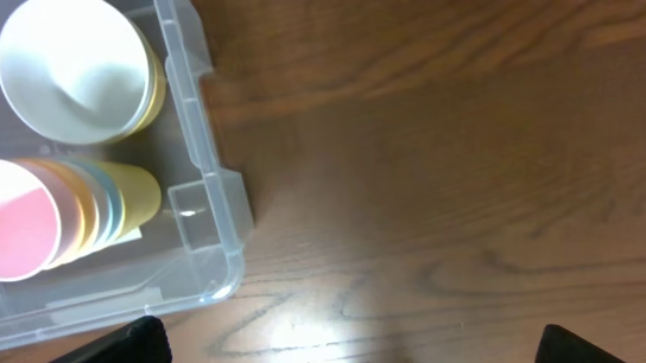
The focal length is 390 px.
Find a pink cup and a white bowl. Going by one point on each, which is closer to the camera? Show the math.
Pink cup: pixel (16, 230), depth ≈ 23.9 cm
White bowl: pixel (74, 59), depth ≈ 34.6 cm
Comparison: 23.9 < 34.6
Closer to the camera: pink cup
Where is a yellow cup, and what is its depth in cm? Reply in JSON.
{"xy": [134, 182], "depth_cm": 33.6}
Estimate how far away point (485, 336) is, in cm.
42.0
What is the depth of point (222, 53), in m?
0.38
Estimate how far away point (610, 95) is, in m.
0.39
